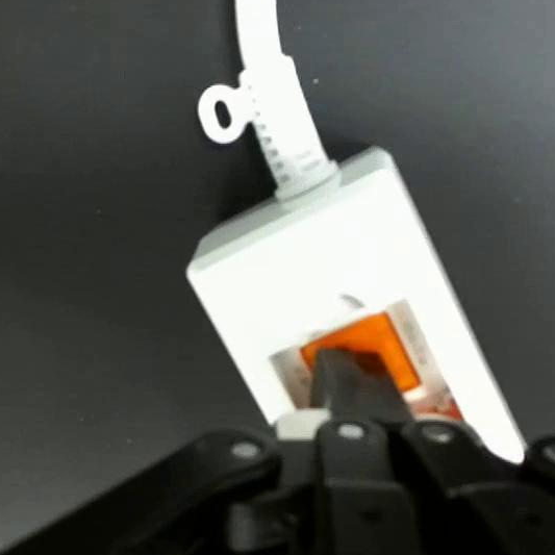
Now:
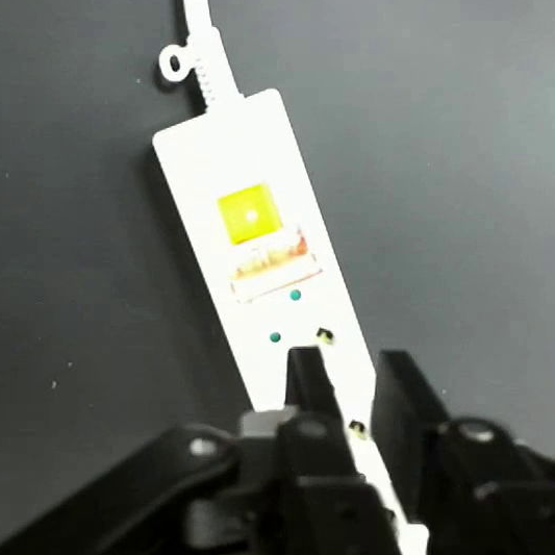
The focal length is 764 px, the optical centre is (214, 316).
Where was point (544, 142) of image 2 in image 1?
out of view
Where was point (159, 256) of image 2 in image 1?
hidden
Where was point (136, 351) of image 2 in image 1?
hidden
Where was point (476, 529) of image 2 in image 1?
on the gripper
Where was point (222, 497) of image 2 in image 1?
on the gripper
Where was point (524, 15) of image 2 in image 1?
out of view
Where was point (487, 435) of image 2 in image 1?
on the gripper
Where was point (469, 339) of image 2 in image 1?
out of view
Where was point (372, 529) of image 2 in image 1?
on the gripper
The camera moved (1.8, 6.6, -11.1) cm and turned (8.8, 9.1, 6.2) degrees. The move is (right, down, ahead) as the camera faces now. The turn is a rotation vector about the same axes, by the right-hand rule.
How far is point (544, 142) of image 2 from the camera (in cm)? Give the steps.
Match in image 1: out of view, so can't triangulate
Depth by eye ≈ 31.9 cm
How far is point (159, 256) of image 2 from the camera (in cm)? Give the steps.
Match in image 1: hidden, so can't triangulate
Depth by eye ≈ 32.3 cm
